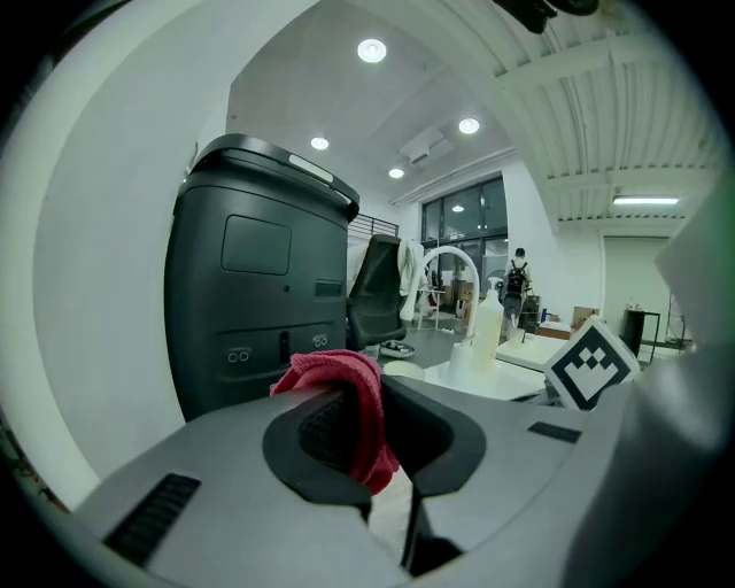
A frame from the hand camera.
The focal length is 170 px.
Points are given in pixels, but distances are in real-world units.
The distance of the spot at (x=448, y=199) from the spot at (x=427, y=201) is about 0.96 m.
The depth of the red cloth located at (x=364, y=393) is 0.09 m.
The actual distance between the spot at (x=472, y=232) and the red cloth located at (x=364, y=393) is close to 6.83 m.
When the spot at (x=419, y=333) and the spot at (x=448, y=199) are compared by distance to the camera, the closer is the spot at (x=419, y=333).
